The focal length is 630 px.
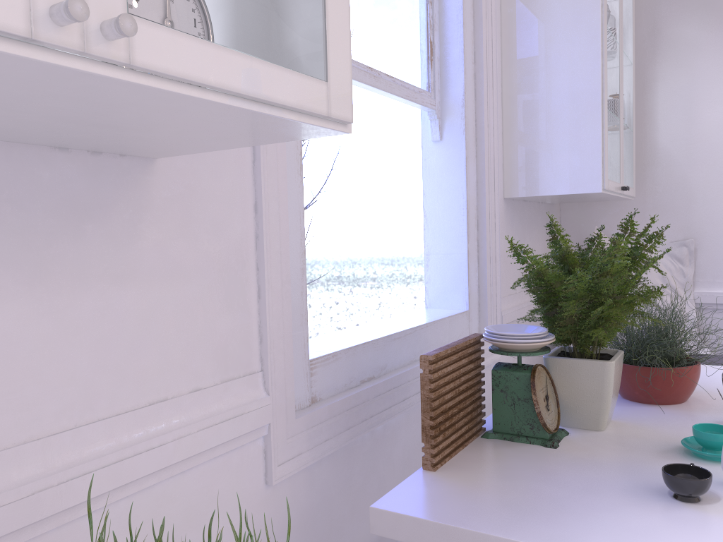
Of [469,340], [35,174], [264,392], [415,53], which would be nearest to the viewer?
[35,174]

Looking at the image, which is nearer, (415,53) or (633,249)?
(633,249)

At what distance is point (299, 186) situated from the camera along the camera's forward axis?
1.45 m

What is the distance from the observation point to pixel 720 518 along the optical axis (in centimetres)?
102

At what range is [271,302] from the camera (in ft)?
4.25

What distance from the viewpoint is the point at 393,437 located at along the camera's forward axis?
5.82 feet

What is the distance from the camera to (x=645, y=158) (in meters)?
3.16

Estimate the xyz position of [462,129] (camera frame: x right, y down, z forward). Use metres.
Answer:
(0.38, -0.53, 2.32)

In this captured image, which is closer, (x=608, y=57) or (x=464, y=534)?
(x=464, y=534)

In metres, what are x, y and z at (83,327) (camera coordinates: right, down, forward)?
(-0.41, 0.08, 0.93)

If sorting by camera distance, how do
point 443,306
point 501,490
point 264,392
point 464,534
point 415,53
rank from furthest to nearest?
1. point 443,306
2. point 415,53
3. point 264,392
4. point 501,490
5. point 464,534

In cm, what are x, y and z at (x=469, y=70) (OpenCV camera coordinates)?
(40, -75, 235)

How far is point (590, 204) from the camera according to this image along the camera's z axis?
331cm

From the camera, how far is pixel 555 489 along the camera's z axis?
1.15m

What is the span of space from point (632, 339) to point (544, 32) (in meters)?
1.36

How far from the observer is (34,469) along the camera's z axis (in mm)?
862

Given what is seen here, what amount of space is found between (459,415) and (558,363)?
30cm

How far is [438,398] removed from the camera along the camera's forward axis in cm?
128

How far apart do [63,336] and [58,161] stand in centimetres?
25

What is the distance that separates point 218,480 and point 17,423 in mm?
427

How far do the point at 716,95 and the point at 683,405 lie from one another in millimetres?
1956

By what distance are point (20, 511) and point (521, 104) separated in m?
2.25

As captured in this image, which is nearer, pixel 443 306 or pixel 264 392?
pixel 264 392
